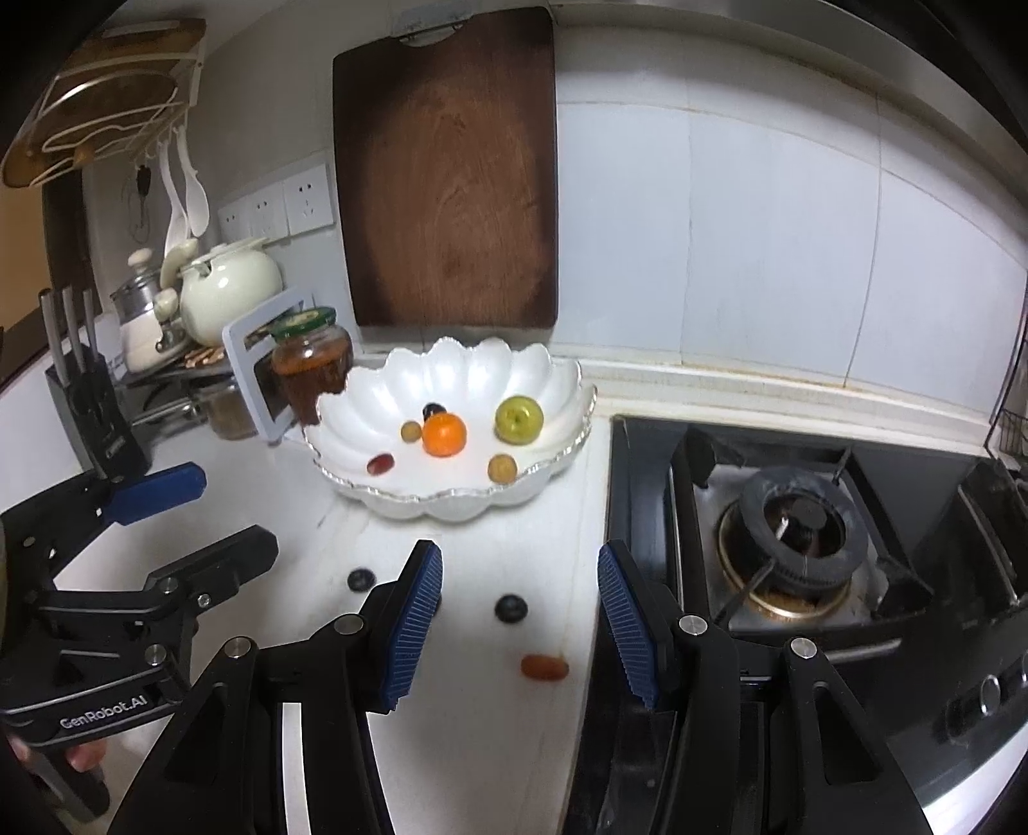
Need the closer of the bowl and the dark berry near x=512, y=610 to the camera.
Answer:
The dark berry
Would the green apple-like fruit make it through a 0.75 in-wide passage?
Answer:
No
